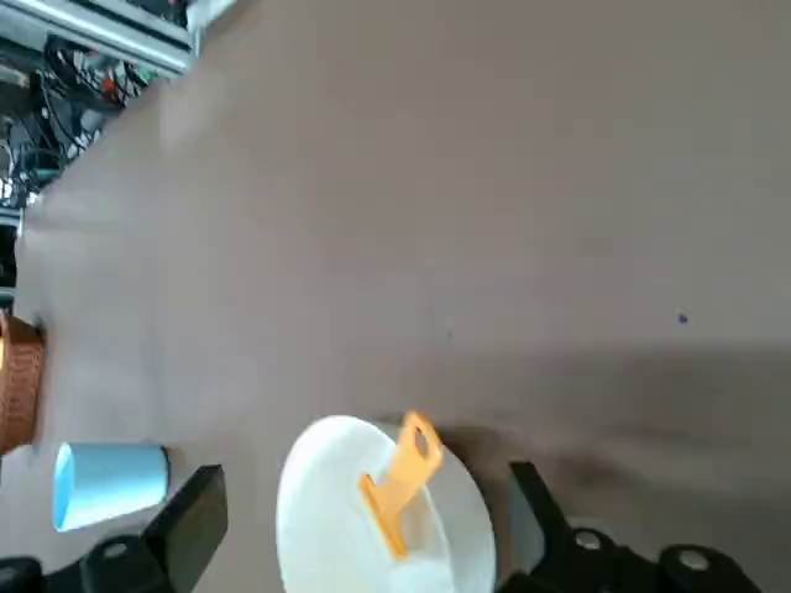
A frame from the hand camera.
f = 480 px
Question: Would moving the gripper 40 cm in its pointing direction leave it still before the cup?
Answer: No

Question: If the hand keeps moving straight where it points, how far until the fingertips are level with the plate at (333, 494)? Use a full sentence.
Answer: Counting only the direction the gripper points, the plate is ahead of the jaw tips by 8.4 cm.

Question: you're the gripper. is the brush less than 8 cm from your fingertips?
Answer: Yes

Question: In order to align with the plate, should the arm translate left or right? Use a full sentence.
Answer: The side of the gripper that the plate is on is the left.

